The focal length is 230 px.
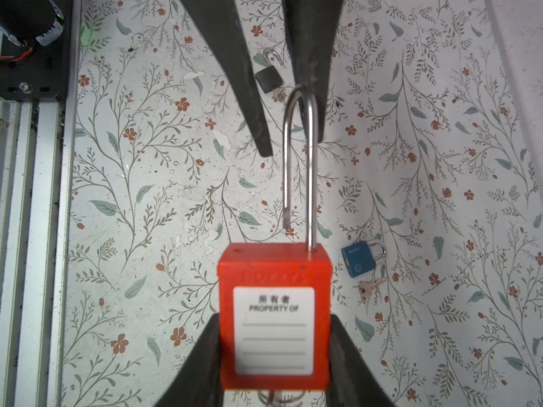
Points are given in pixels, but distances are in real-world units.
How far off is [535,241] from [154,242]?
22.55 inches

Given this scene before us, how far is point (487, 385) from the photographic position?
315 mm

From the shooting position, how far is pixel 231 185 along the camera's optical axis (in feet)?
1.016

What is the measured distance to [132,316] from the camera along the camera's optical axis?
0.894ft

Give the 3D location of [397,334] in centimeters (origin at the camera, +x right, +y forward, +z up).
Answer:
(17.0, 30.9, -16.5)

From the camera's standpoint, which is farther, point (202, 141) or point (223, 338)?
point (202, 141)

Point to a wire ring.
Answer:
[279, 398]

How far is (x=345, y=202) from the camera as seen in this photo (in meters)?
0.328

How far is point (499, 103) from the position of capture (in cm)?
39.4

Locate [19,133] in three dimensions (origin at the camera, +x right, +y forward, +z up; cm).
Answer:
(-30.9, 28.4, 8.1)

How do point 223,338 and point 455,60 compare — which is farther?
point 455,60

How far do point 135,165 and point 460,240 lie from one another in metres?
0.476

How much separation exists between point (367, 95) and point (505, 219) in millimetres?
289

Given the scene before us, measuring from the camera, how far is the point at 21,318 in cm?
26.1

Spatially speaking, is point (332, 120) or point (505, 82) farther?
point (505, 82)

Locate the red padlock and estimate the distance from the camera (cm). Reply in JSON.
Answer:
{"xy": [274, 275], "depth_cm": 7.6}

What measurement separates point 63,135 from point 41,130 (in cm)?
2.1

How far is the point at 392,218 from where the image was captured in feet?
1.096

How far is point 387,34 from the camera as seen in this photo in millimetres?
385
